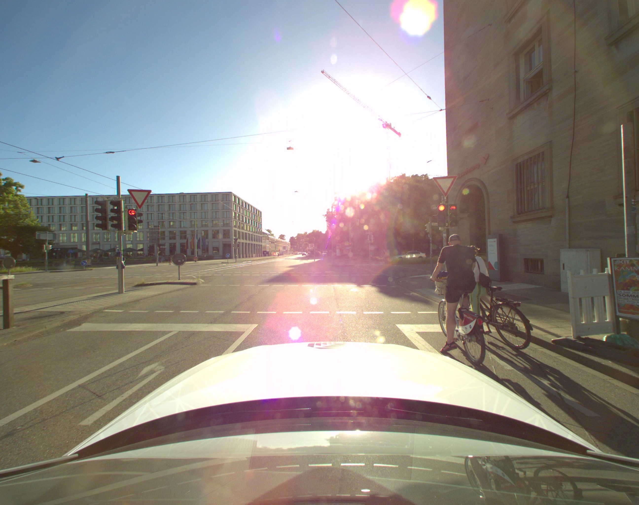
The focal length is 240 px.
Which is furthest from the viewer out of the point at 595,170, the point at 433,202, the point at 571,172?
the point at 433,202

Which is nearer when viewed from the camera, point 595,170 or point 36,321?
point 36,321

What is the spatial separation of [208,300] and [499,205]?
1204cm

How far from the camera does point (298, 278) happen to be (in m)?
14.5

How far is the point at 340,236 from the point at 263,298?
38.6 m

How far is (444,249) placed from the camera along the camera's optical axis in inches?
152

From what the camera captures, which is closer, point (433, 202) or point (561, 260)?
point (561, 260)

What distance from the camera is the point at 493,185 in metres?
10.6

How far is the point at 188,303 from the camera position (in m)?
7.47

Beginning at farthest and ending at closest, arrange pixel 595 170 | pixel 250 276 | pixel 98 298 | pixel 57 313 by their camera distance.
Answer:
pixel 250 276, pixel 98 298, pixel 595 170, pixel 57 313

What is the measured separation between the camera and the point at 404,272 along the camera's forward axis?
681 inches

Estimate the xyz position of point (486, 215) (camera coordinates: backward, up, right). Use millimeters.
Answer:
(-11030, 1609, 7511)

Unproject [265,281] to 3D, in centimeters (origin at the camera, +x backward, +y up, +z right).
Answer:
(-1264, -162, -309)

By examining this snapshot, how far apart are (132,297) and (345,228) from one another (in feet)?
130

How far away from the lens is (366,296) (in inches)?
335

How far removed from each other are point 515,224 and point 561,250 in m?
2.43

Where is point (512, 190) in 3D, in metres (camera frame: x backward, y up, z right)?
(-9.47, 2.38, 7.47)

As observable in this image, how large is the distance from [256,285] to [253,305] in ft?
14.9

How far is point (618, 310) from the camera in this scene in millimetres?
3584

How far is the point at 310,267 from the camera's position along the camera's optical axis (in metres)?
22.9

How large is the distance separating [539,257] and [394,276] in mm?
7497

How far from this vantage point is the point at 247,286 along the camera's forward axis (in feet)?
36.5
